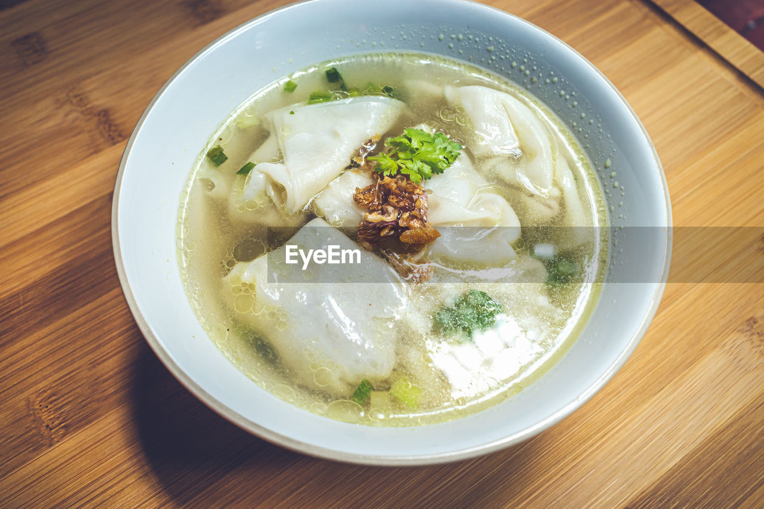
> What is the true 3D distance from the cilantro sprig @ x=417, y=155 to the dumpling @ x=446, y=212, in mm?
About 19 mm.
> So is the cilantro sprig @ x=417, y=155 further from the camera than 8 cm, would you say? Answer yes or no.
Yes
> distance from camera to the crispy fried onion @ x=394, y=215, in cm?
It's about 18.3 cm away.
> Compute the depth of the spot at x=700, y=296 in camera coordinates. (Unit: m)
Maybe 0.185 m.
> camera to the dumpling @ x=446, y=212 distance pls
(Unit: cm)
Estimated at 19.2 cm.
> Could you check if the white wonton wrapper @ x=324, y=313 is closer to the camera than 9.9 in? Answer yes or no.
Yes
